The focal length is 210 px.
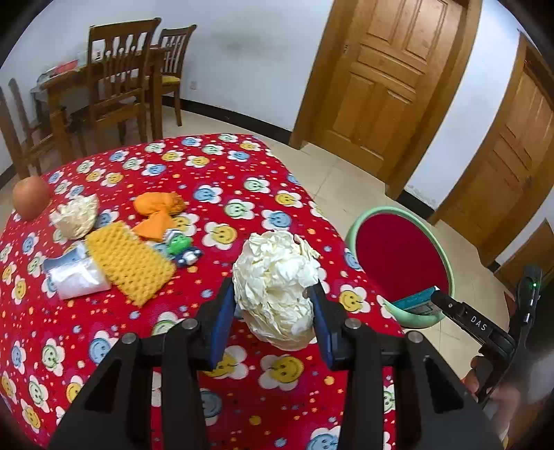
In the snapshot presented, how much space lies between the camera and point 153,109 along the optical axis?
1098 mm

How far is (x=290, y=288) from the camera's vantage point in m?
0.099

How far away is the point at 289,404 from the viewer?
0.130 meters

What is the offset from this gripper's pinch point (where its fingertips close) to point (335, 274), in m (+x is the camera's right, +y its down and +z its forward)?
(0.069, 0.016, 0.098)

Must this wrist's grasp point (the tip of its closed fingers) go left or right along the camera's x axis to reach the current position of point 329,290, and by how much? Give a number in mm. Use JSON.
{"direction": "right", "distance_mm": 58}

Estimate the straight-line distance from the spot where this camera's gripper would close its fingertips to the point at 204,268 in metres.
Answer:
0.098

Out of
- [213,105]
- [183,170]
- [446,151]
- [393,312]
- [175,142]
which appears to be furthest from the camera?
[213,105]

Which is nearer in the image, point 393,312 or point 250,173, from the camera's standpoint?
point 393,312

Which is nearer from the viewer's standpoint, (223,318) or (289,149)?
(223,318)

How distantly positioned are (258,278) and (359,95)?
5.821 ft

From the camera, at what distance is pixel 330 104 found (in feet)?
4.914

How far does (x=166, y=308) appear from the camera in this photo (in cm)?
16.2

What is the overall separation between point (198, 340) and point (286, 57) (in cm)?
172.9

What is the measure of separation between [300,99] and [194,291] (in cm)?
161.3

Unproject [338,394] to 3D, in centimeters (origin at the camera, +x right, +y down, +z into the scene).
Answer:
(5.6, 14.7, 14.1)

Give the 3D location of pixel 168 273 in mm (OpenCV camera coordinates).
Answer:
(-99, 42, 180)

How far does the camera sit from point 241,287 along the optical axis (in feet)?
0.324

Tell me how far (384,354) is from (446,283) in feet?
1.264

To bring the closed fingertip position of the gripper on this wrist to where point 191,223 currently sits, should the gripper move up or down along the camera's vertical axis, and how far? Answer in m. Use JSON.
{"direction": "up", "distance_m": 0.041}

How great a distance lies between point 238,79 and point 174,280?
1.841 metres

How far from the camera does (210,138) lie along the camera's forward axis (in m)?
0.379

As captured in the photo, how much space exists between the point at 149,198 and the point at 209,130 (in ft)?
5.449

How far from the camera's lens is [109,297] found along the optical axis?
0.151 metres

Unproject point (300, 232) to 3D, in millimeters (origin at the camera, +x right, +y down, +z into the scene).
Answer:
(31, 4, 259)

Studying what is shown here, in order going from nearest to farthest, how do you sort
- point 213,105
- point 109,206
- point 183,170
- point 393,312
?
point 109,206, point 393,312, point 183,170, point 213,105

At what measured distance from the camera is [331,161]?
1.661 metres

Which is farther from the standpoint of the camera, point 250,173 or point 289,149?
point 289,149
